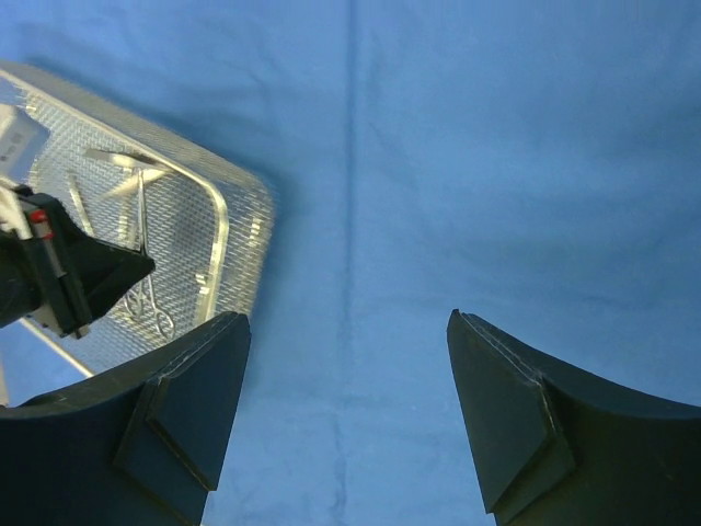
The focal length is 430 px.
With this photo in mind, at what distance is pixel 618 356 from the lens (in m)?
0.25

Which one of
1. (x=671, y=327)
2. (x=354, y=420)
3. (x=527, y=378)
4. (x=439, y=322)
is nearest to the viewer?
(x=527, y=378)

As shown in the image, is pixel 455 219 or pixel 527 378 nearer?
pixel 527 378

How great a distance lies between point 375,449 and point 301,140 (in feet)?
0.83

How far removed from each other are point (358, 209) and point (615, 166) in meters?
0.16

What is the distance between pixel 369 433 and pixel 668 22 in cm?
32.6

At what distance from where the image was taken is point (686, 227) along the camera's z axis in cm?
22.1

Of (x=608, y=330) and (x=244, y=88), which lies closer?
(x=608, y=330)

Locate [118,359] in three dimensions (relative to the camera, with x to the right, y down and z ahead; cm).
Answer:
(-25.9, 11.1, 48.3)

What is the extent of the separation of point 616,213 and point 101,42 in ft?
1.40

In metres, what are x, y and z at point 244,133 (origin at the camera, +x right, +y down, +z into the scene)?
(-0.080, -0.099, 0.332)

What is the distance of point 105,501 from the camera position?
0.07 m

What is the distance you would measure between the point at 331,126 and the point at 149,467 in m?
0.26

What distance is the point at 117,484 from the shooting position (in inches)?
2.64

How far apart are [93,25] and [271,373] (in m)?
0.34

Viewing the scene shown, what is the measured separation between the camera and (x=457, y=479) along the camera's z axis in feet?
1.07

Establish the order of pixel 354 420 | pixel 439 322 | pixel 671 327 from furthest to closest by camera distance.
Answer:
pixel 354 420 → pixel 439 322 → pixel 671 327

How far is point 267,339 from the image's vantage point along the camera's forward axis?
380mm

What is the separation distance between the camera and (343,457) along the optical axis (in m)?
0.38

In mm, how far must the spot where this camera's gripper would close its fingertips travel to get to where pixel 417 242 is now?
153

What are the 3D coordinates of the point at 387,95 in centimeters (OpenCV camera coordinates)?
(2.5, -10.5, 27.3)

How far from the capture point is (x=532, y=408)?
8.0 centimetres

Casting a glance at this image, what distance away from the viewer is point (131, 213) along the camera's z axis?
418 millimetres

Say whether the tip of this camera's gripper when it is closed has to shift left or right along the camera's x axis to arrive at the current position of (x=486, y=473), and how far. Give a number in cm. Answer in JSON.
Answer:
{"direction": "right", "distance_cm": 3.8}

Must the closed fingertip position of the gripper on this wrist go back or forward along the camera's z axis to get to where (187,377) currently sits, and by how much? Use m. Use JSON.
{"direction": "back", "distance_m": 0.054}

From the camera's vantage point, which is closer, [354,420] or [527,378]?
[527,378]

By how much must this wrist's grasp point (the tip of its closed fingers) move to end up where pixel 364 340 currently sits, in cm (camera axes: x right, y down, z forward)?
(1.5, 4.2, 18.3)
